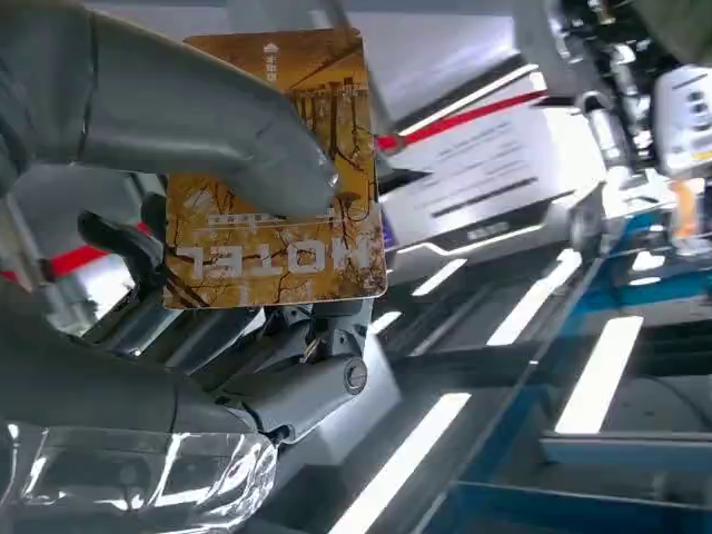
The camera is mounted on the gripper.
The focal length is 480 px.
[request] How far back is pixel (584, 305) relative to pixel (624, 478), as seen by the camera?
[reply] My estimate is 178cm.
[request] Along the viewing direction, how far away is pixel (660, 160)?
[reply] About 173cm.
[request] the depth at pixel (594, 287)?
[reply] The camera is 431cm from pixel (594, 287).
